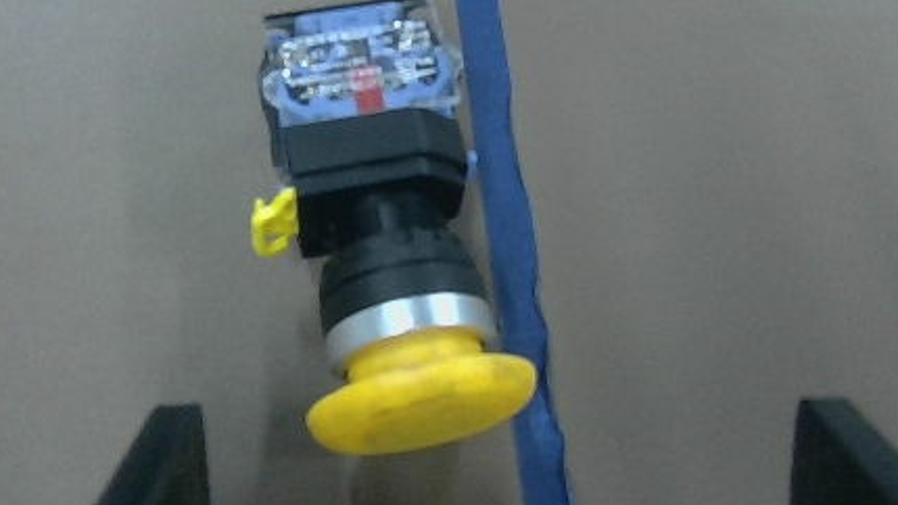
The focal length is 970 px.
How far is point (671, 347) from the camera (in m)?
0.194
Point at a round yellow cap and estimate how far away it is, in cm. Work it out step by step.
Position in the image: (424, 389)
Edges: (308, 415), (531, 364)
Size in the image = sqrt((531 - 308)**2 + (415 - 364)**2) = 229 px
Actual size ~ 3.7 cm
Depth = focal length * actual size / size in the image = 970 * 3.7 / 229 = 15.7 cm
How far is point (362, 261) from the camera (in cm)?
16.4
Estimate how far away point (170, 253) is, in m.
0.197
